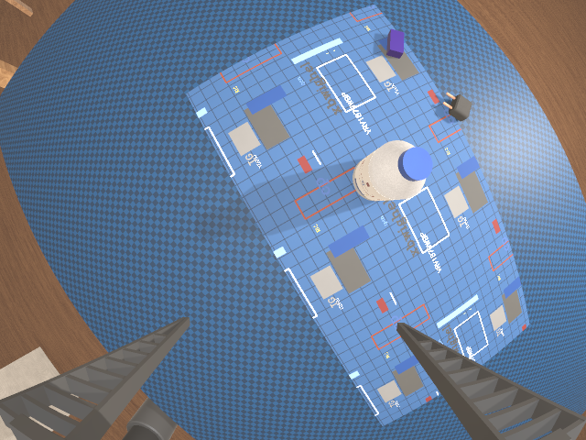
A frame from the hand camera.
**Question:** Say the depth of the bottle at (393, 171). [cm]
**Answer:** That's 25.2 cm.

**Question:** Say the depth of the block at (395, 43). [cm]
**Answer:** That's 34.8 cm.

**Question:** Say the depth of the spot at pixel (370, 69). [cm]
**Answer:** That's 36.9 cm.

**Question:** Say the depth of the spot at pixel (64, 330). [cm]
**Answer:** That's 120.5 cm.

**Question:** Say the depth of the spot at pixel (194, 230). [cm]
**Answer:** That's 38.7 cm.

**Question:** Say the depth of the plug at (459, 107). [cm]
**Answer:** That's 34.5 cm.

